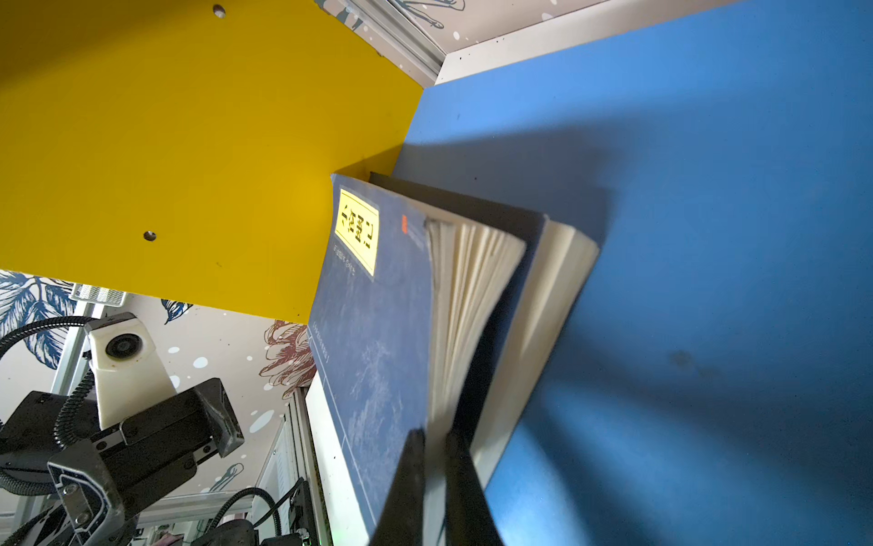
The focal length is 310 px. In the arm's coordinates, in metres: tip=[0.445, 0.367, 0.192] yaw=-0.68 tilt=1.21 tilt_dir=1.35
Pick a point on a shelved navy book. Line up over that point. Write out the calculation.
Shelved navy book: at (453, 275)
Going straight down, the gripper lands at: (482, 445)
Offset right in the picture ≈ 0.031 m, ignoring height (the point only appears left of the landing spot because of the viewpoint)
Offset up in the picture ≈ 0.035 m
Picture right, in the arm's axes = (cos(yaw), sin(yaw)) = (cos(-0.68), sin(-0.68)) = (0.778, -0.629)
Picture up, in the arm's axes = (-sin(yaw), cos(yaw)) = (0.629, 0.778)
Move = offset right × picture right + offset up × picture up = 0.031 × (0.778, -0.629) + 0.035 × (0.629, 0.778) = (0.046, 0.008) m
Goal = tip + move = (0.445, 0.367) + (0.046, 0.008) = (0.491, 0.375) m
Length of the move = √(0.046² + 0.008²) = 0.047 m
Lined up to begin with (within 0.02 m)? 0.047 ≥ 0.02, so no
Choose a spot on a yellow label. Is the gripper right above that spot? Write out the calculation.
Yellow label: at (356, 230)
Going straight down, the gripper lands at: (482, 445)
Offset right in the picture ≈ -0.054 m
Offset up in the picture ≈ 0.102 m
Picture right, in the arm's axes = (cos(yaw), sin(yaw)) = (cos(-0.68), sin(-0.68)) = (0.778, -0.629)
Picture up, in the arm's axes = (-sin(yaw), cos(yaw)) = (0.629, 0.778)
Move = offset right × picture right + offset up × picture up = -0.054 × (0.778, -0.629) + 0.102 × (0.629, 0.778) = (0.022, 0.113) m
Goal = tip + move = (0.445, 0.367) + (0.022, 0.113) = (0.467, 0.480) m
Length of the move = √(0.022² + 0.113²) = 0.115 m
Lined up (within 0.02 m)? 0.115 ≥ 0.02, so no
